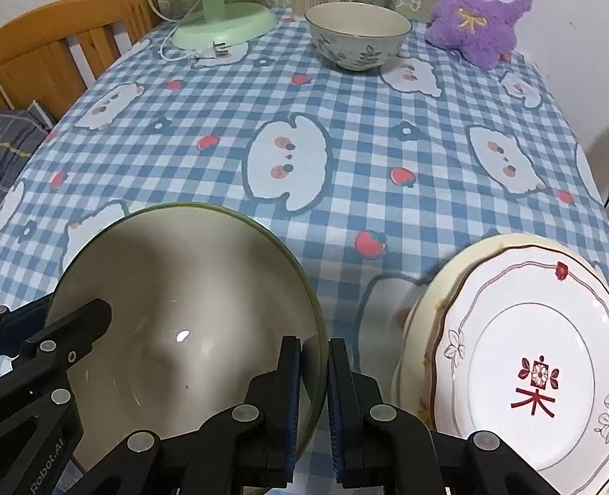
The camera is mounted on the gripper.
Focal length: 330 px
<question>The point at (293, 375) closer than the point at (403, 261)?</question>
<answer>yes</answer>
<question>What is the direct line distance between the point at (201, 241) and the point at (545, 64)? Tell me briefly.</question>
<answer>69.8 cm</answer>
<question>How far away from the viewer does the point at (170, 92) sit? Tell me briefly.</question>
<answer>It's about 36.4 cm away.</answer>
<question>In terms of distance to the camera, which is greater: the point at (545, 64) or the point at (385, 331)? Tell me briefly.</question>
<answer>The farther one is the point at (545, 64).</answer>
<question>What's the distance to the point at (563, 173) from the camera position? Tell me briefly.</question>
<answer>Roughly 29.8 cm.</answer>
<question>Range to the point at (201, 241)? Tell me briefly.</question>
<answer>It's about 14.7 cm away.</answer>
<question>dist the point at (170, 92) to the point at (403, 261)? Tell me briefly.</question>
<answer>About 34.0 cm.</answer>
